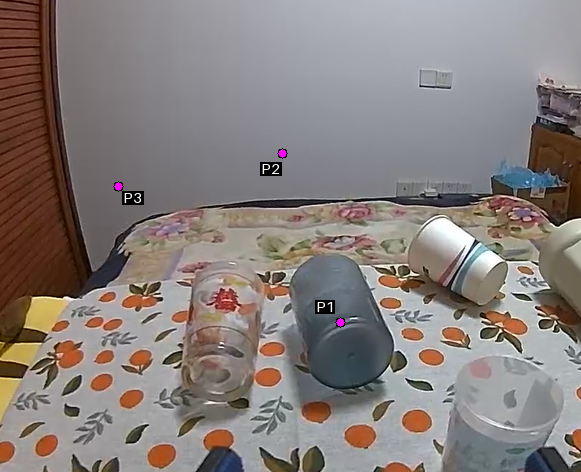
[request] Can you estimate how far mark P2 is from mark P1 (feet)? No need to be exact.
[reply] 7 ft
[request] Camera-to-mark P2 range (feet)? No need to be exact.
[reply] 7 ft
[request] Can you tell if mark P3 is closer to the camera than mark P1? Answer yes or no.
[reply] No
